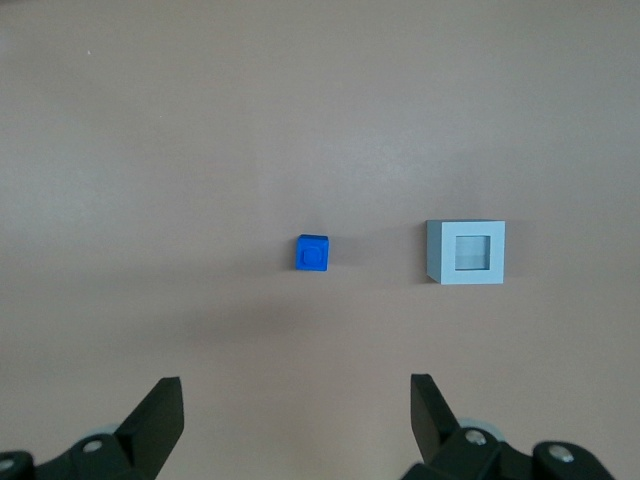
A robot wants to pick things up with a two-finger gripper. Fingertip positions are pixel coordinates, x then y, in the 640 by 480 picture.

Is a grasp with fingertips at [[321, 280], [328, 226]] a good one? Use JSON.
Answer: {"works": true}

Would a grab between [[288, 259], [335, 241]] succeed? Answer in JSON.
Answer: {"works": true}

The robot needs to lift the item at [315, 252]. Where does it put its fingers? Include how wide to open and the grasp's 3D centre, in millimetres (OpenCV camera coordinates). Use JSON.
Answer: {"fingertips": [[291, 251], [334, 254]], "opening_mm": 66, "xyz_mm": [-18, 19, 587]}

